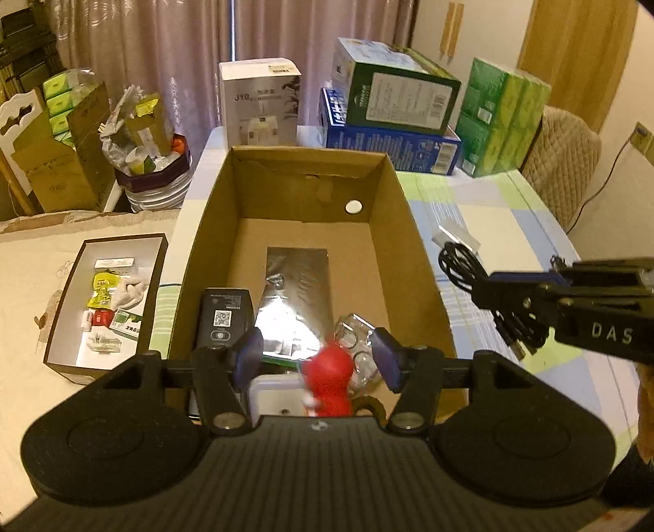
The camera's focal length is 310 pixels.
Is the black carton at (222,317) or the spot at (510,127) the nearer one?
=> the black carton at (222,317)
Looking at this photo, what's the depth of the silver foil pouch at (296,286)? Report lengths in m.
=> 0.333 m
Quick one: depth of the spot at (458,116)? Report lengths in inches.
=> 24.8 in
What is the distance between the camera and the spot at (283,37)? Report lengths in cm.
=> 115.0 cm
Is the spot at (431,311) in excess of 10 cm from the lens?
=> yes
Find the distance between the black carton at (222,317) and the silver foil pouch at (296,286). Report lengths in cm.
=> 9.5 cm
